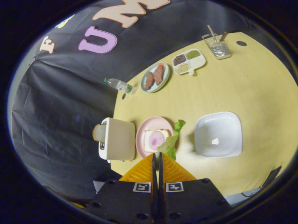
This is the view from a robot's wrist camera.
How much distance separates the camera from the bread at (x=156, y=140)?
a) 238 mm
b) 404 mm
b
How much distance separates the camera from the slice at (x=99, y=132)?
a) 430 mm
b) 619 mm
a
How much distance separates the camera from the pink plate at (x=153, y=123)?
a) 1481 mm
b) 449 mm
c) 816 mm
b
How much distance separates the camera from the bottle at (x=119, y=84)?
a) 610 mm
b) 1087 mm
a
How much distance separates the camera from the point at (x=206, y=165)?
a) 241 mm
b) 151 mm
a
How much distance separates the camera from the toaster at (x=116, y=143)?
a) 721 mm
b) 433 mm
b
Q: distance between the white tray at (x=218, y=134) and the toaster at (x=116, y=143)?
a) 415 mm
b) 288 mm
c) 600 mm
a
Looking at this photo, is the white tray at (x=218, y=134) or the point at (x=102, y=51) farther from where the picture was taken?
a) the point at (x=102, y=51)
b) the white tray at (x=218, y=134)
a
